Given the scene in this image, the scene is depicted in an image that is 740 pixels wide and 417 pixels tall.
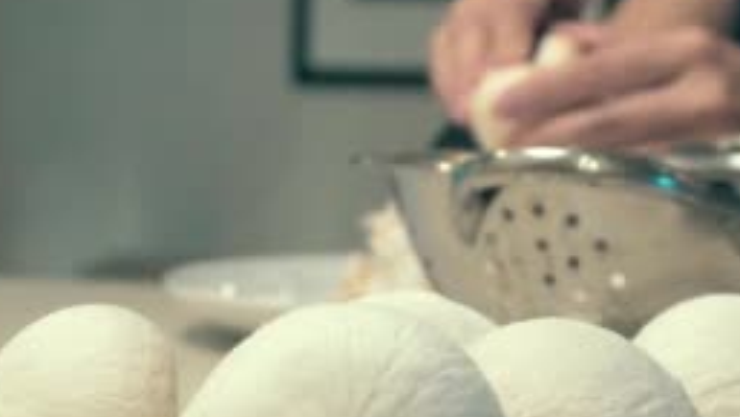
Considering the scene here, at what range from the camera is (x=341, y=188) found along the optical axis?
317 centimetres

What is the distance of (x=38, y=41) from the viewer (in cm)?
329

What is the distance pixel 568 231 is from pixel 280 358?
29 centimetres

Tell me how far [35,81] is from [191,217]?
38 centimetres

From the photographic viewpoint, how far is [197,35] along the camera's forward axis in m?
3.22

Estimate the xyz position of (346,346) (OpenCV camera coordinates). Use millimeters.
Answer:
(-4, 26, 339)

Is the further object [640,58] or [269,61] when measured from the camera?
[269,61]

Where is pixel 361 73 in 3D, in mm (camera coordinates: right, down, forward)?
(-14, -230, 3121)

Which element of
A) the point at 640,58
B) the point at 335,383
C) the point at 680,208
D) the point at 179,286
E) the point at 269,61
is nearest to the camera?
the point at 335,383

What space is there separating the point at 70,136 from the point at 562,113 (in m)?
2.63

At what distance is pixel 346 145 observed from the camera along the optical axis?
3147 millimetres

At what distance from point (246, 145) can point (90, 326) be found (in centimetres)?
284

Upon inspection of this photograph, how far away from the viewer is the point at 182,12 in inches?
127

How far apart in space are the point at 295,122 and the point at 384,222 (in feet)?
7.73

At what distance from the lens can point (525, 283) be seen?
0.64 metres

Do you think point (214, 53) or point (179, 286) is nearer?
point (179, 286)

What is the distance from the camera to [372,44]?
3.11 metres

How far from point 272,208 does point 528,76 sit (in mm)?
2454

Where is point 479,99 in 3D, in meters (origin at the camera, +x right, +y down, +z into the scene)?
(0.05, -0.05, 0.85)

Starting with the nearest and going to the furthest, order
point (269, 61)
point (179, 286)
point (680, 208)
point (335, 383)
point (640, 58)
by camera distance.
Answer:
point (335, 383) < point (680, 208) < point (640, 58) < point (179, 286) < point (269, 61)

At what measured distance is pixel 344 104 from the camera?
3158mm

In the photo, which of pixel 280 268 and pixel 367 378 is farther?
pixel 280 268

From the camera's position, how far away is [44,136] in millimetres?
3308
